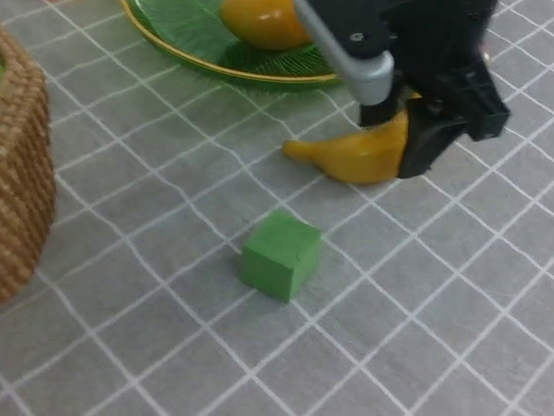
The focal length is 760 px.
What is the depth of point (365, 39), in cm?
41.0
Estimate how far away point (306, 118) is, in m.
0.607
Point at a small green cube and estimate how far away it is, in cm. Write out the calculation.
Pixel: (282, 248)
Edges: (261, 291), (299, 221)
Span in pixels = √((299 - 261)² + (291 - 221)²) = 80 px
Real span ≈ 4.8 cm
Depth = focal length · real span / span in pixels = 760 · 4.8 / 80 = 45.6 cm
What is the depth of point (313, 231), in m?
0.474
